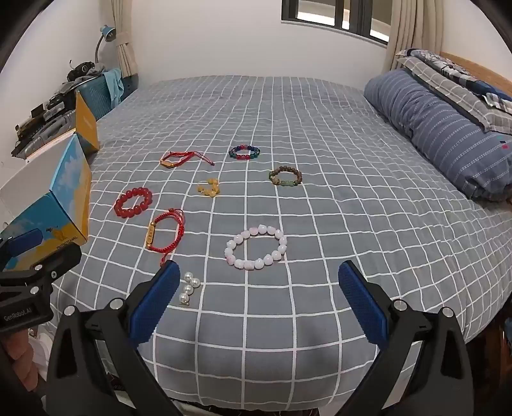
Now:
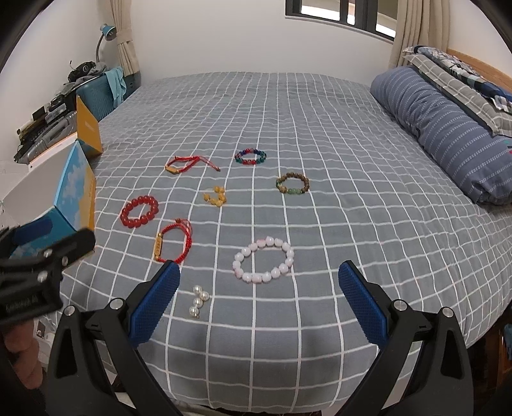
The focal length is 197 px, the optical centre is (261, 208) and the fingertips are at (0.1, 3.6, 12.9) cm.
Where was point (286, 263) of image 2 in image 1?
[279, 250]
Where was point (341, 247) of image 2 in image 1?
[335, 236]
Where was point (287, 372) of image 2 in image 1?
[281, 364]
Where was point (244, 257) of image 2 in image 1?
[236, 245]
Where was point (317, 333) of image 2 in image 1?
[312, 321]
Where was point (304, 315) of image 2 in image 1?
[299, 302]
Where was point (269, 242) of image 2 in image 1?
[262, 230]
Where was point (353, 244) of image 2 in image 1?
[347, 233]
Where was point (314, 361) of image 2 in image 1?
[311, 351]
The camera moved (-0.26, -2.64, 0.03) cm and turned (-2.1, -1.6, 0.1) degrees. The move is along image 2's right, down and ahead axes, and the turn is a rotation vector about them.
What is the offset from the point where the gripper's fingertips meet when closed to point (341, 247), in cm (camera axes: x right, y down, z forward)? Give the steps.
Match in image 1: (335, 236)
Lens distortion: too large to triangulate
Depth by eye ~ 26.2 cm
Right of the camera ~ 11.6 cm
Down from the camera ~ 5.6 cm
From the fingertips = (right, down, depth) - fingertips = (11.6, 5.6, 26.2) - (0.1, 3.6, 12.9) = (11.5, 2.0, 13.3) cm
If I closed now, would that point be between the fingertips? no
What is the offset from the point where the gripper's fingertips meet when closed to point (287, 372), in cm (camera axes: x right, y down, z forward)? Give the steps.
Match in image 1: (281, 364)
Lens distortion: too large to triangulate
Depth by eye ~ 15.0 cm
Right of the camera ~ 2.7 cm
Down from the camera ~ 17.1 cm
From the fingertips = (right, down, depth) - fingertips = (2.7, 17.1, 15.0) - (0.1, 3.6, 12.9) = (2.6, 13.5, 2.1) cm
If I closed now, would that point be between the fingertips? no
